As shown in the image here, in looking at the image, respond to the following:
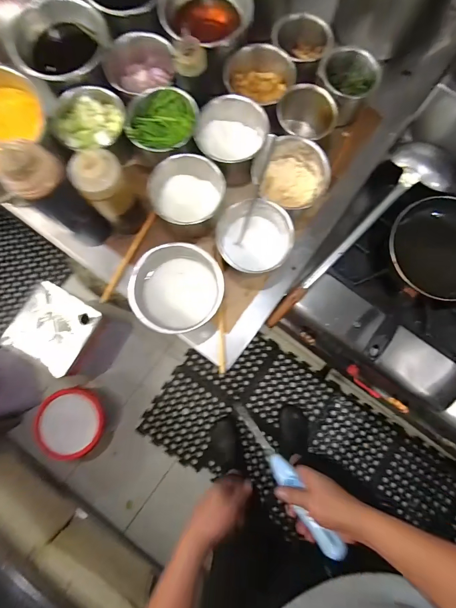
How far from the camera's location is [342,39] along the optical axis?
0.641 meters

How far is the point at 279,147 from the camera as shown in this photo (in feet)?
1.753

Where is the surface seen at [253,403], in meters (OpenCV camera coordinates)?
(0.103, 0.412, 1.299)

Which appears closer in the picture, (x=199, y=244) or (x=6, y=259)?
(x=199, y=244)

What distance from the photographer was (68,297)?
1004 mm

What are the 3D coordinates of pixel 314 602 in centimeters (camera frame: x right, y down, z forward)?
(11.0, 37.8, 40.0)

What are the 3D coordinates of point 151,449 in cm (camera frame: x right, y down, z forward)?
(-30.8, 59.0, 127.4)

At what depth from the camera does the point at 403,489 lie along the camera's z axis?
1.234m

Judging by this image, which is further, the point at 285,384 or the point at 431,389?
the point at 285,384

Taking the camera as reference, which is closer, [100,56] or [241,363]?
[100,56]

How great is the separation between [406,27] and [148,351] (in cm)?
123.1

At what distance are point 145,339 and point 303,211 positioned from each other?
928 mm

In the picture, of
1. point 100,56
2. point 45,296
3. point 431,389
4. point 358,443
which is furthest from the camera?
point 358,443

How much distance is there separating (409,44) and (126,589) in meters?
1.466

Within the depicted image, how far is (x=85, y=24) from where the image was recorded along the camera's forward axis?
1.734 feet

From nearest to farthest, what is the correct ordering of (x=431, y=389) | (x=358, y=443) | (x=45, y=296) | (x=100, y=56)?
(x=100, y=56)
(x=431, y=389)
(x=45, y=296)
(x=358, y=443)

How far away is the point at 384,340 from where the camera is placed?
544 millimetres

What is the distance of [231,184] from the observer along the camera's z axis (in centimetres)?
59.0

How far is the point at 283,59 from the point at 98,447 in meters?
1.360

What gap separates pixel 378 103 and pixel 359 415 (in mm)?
1087

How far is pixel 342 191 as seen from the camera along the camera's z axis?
0.592m

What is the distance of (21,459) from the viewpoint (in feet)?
3.825

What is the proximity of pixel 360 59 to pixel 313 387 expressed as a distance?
3.570ft
